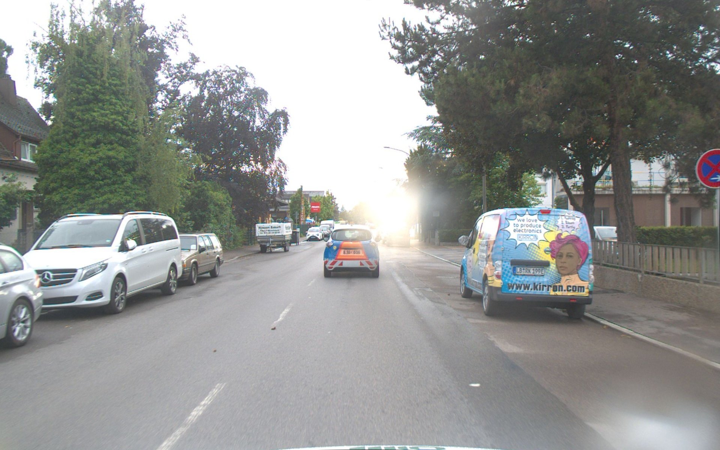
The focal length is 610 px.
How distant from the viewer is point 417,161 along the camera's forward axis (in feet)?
167

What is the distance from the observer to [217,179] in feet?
142

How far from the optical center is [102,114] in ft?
69.3

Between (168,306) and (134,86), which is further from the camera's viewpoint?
(134,86)

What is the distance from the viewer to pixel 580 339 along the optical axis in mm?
8332

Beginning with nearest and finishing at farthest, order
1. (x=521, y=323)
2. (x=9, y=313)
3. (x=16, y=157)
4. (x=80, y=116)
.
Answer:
(x=9, y=313), (x=521, y=323), (x=80, y=116), (x=16, y=157)

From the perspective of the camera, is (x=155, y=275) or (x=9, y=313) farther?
(x=155, y=275)

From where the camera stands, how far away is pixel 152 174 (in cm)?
2166

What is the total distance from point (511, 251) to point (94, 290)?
7.36 m

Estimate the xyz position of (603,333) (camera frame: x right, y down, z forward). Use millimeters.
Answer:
(3516, 1587, 8968)

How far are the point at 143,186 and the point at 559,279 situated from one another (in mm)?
16268

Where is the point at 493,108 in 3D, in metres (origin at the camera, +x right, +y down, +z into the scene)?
(2.77, -2.33, 13.13)

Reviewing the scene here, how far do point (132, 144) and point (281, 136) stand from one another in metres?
24.6

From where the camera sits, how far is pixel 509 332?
868 cm

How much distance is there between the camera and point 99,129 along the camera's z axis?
21.3 meters

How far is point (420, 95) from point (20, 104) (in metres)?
30.9

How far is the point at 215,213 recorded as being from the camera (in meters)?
35.9

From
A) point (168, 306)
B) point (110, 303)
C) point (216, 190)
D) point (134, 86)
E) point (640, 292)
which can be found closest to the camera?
point (110, 303)

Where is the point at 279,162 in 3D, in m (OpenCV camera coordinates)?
(-6.77, -4.41, 47.38)

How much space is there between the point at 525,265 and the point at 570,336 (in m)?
1.87

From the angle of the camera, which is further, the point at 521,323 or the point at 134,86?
the point at 134,86

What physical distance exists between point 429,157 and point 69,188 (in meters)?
32.4

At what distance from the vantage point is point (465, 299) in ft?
41.8
